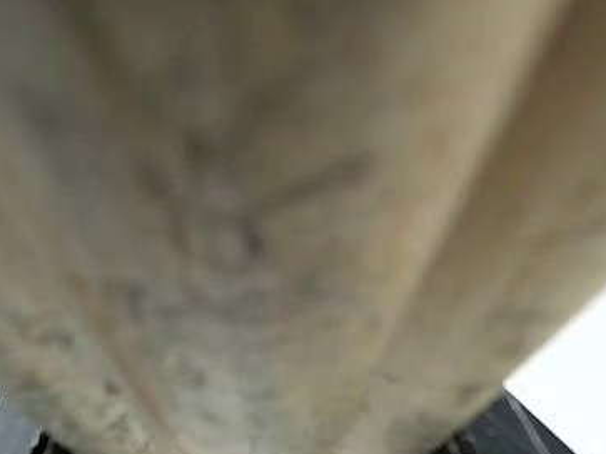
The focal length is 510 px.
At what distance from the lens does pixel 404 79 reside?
0.04 meters

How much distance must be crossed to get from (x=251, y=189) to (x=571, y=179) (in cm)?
2.4

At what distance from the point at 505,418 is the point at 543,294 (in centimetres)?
2.4

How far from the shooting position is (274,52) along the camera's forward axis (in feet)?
0.11

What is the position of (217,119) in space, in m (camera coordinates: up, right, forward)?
(0.007, -0.006, 0.035)

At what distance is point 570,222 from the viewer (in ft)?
0.14

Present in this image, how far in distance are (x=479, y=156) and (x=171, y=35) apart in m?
0.02

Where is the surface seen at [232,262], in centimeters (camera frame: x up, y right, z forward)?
(-0.3, -0.6, 4.1)

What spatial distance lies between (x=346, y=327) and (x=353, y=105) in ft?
0.07

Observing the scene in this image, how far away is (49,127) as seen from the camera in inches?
1.37

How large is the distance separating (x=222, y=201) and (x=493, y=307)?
28mm

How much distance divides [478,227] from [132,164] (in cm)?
2.8

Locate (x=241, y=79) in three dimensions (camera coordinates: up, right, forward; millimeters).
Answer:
(9, -4, 34)

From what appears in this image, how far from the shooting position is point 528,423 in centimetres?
6.4

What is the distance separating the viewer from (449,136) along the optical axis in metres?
0.04

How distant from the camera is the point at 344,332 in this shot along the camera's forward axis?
49 mm

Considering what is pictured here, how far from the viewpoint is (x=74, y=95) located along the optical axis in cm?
3.4

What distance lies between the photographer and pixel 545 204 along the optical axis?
1.67 inches
